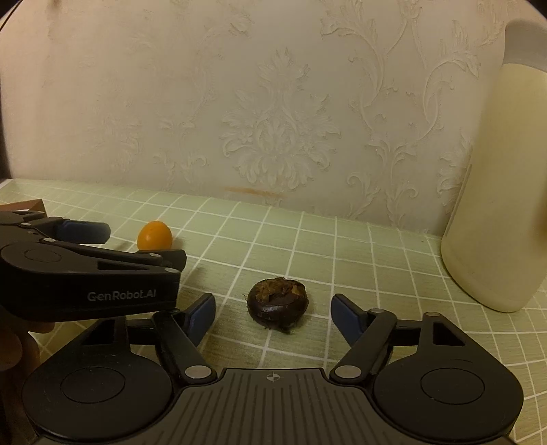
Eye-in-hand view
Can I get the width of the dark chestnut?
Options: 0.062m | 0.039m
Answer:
0.039m
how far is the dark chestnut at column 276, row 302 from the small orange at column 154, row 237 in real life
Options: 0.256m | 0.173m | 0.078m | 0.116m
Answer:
0.116m
